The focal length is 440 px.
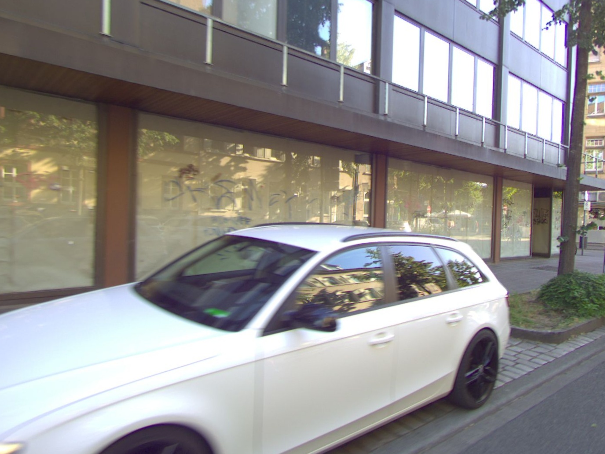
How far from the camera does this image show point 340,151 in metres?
9.56

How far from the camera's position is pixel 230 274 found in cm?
373

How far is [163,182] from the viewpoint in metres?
7.00

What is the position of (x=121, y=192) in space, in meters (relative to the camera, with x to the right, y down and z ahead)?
(-2.70, -0.50, 6.51)

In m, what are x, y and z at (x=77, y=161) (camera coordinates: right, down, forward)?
(-3.20, -0.89, 6.19)

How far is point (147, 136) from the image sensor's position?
6791 millimetres

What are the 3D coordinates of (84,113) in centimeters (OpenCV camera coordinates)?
(-311, -156, 622)

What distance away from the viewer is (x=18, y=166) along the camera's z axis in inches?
225

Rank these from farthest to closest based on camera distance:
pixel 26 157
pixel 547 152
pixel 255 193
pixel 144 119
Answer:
pixel 547 152, pixel 255 193, pixel 144 119, pixel 26 157

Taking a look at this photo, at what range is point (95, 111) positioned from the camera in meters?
6.27

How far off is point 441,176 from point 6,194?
10.2 metres

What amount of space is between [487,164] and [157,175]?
903 centimetres

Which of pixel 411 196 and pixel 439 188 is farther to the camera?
pixel 439 188

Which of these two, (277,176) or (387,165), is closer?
(277,176)

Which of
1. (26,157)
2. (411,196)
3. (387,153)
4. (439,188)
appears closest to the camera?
(26,157)

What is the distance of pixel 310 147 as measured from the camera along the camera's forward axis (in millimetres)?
8984

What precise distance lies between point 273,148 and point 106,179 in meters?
3.14

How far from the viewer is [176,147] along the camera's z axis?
7111 mm

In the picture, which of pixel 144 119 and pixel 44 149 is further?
pixel 144 119

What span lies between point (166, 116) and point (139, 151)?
2.41 feet

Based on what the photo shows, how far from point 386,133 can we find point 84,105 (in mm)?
5201

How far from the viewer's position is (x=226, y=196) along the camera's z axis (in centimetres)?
777

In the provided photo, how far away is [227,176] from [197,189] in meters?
0.64
